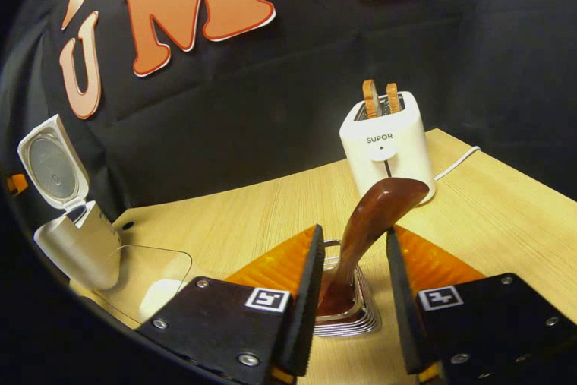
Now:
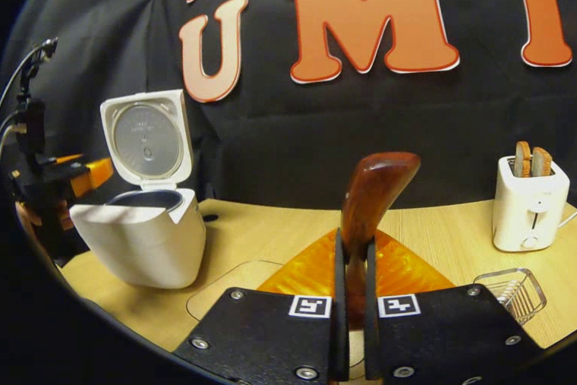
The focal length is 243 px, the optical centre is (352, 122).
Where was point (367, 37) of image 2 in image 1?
[186, 16]
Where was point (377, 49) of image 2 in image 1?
[196, 25]
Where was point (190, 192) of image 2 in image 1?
[92, 203]
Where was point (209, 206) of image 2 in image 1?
[127, 216]
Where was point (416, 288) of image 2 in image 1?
on the gripper
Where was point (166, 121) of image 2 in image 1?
[56, 147]
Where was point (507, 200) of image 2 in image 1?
[346, 150]
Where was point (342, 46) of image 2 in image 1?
[167, 32]
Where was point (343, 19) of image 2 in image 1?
[164, 7]
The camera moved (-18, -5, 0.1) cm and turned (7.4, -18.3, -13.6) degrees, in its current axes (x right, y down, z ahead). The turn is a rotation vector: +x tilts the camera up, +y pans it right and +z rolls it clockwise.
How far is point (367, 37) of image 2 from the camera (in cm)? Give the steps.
In image 1: (186, 16)
Lens distortion: too large to triangulate
Depth by eye ≈ 48.7 cm
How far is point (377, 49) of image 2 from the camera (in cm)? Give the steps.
In image 1: (196, 25)
Lens distortion: too large to triangulate
Depth by eye ≈ 49.2 cm
